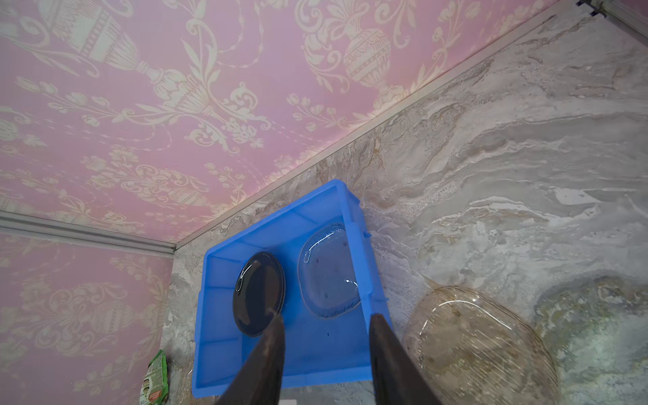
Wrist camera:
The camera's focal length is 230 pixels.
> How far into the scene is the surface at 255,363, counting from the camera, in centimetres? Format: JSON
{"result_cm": 7.1}
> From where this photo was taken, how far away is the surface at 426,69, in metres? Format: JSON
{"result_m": 0.427}
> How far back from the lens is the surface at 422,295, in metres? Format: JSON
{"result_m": 0.327}
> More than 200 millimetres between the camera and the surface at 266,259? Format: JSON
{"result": true}
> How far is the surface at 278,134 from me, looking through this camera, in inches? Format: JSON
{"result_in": 19.5}
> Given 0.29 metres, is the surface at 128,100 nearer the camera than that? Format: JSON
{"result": false}
